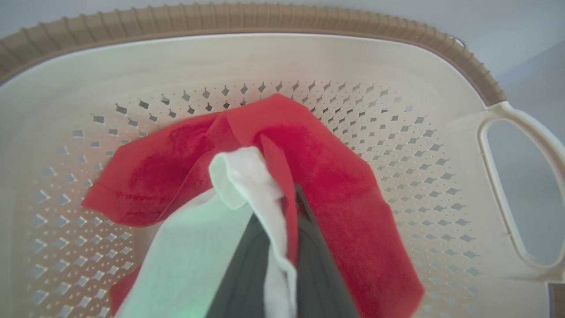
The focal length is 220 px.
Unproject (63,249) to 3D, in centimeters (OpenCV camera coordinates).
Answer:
(-17.1, 6.1, 15.8)

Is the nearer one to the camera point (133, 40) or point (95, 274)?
point (133, 40)

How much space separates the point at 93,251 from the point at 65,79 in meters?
0.142

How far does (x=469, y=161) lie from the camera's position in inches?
5.25

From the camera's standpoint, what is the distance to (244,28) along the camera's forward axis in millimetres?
122

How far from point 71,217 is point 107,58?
0.133 meters

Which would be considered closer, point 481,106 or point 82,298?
point 481,106

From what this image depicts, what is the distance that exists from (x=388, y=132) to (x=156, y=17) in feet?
0.560

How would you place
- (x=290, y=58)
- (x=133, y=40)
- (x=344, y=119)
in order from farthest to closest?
(x=344, y=119) → (x=290, y=58) → (x=133, y=40)

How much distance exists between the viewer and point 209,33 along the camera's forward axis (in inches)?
4.67

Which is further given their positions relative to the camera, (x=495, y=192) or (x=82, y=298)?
(x=82, y=298)

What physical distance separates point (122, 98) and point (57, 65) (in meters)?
0.040

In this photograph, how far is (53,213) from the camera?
15.3cm

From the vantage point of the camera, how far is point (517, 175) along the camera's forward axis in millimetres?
409

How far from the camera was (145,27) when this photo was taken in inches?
4.15

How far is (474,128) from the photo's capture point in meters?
0.128

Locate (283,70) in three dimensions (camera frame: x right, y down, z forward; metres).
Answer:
(0.001, -0.074, 0.159)

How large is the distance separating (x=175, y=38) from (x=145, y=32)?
1.4 centimetres

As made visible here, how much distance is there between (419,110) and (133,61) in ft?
0.611

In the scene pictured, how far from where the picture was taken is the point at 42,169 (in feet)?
0.467

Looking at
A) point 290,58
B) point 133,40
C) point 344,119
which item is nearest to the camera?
point 133,40

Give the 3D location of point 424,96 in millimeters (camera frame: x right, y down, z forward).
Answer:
(96, -50, 143)

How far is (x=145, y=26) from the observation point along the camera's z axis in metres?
0.105
